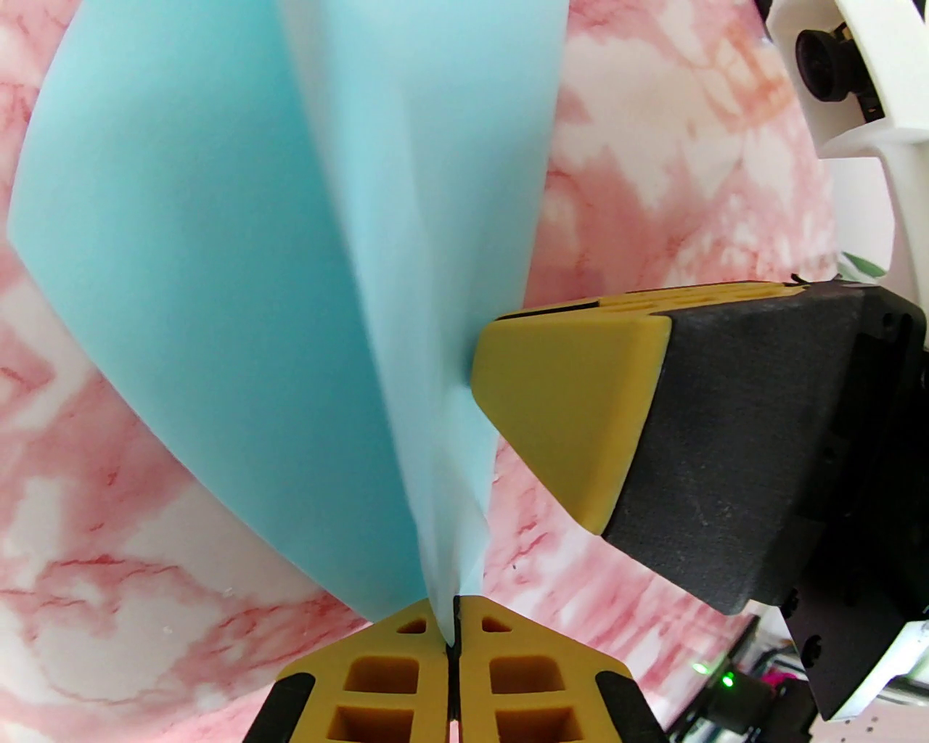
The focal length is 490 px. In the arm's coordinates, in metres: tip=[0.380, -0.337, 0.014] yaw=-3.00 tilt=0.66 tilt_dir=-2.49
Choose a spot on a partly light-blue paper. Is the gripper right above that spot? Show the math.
Partly light-blue paper: at (281, 244)
Going straight down, the gripper lands at: (404, 584)
Offset right in the picture ≈ -0.023 m
Offset up in the picture ≈ 0.068 m
Picture right, in the arm's axes = (cos(yaw), sin(yaw)) = (cos(-3.00), sin(-3.00)) = (-0.990, -0.141)
Picture up, in the arm's axes = (-sin(yaw), cos(yaw)) = (0.141, -0.990)
Move = offset right × picture right + offset up × picture up = -0.023 × (-0.990, -0.141) + 0.068 × (0.141, -0.990) = (0.032, -0.064) m
New position = tip + move = (0.380, -0.337) + (0.032, -0.064) = (0.412, -0.401) m
Length of the move = √(0.032² + (-0.064)²) = 0.072 m
Lined up (within 0.02 m)? 0.072 ≥ 0.02, so no
